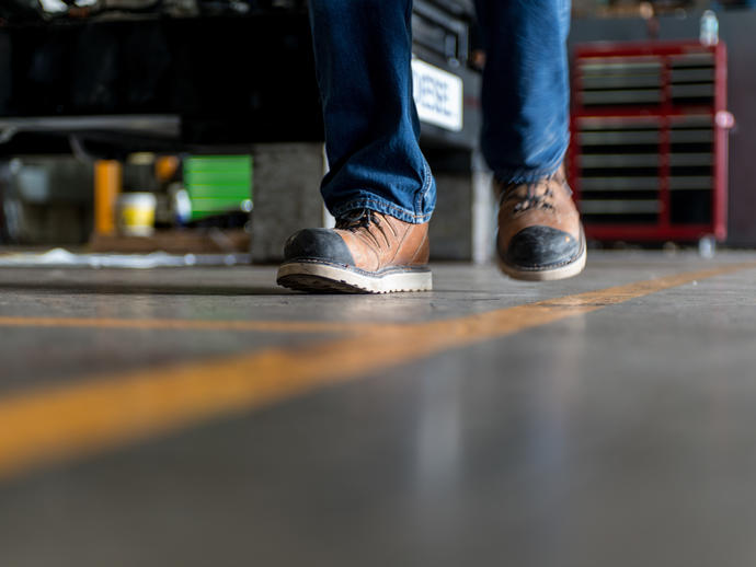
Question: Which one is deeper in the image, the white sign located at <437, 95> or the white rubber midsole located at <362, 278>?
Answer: The white sign

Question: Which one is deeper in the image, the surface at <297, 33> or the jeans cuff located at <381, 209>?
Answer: The surface at <297, 33>

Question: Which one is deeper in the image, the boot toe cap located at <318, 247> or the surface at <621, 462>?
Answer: The boot toe cap located at <318, 247>

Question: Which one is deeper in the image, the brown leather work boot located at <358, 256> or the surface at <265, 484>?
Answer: The brown leather work boot located at <358, 256>

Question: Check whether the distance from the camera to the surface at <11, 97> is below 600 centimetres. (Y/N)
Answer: Y

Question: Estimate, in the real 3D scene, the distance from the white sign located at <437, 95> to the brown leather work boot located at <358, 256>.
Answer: 194.3 centimetres

